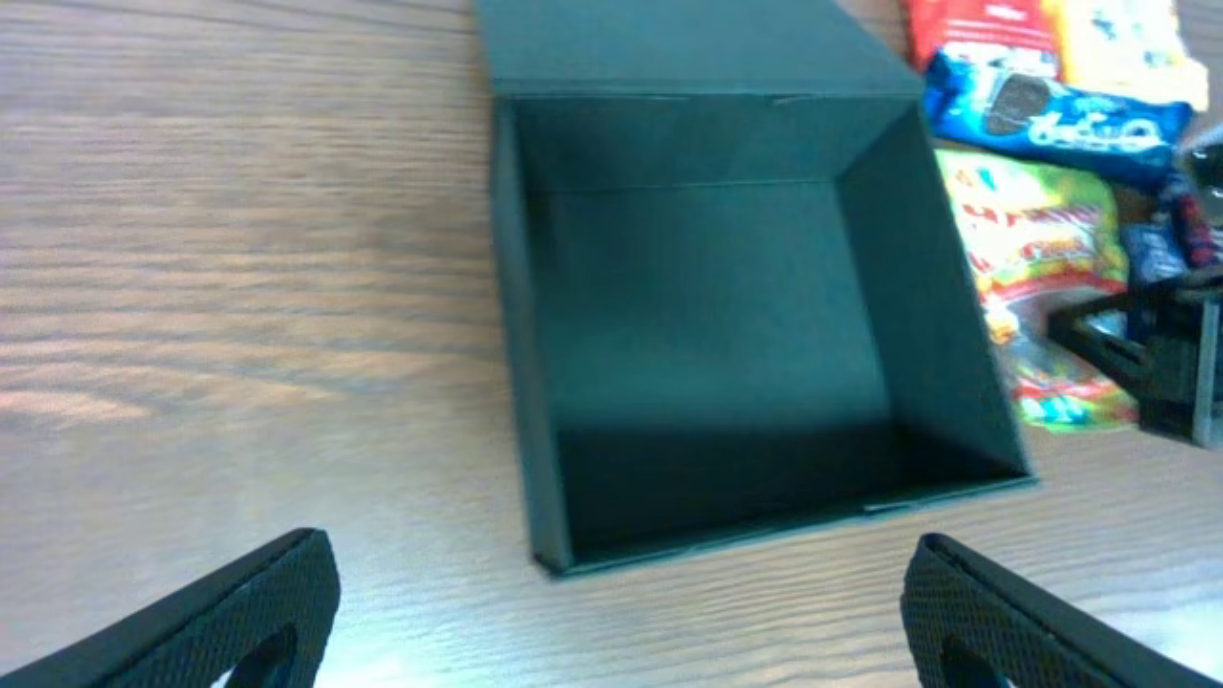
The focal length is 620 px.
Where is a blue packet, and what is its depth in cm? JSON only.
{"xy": [1004, 111], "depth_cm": 35.1}
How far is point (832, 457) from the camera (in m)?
0.313
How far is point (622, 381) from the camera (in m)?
0.299
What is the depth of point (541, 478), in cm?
23.0
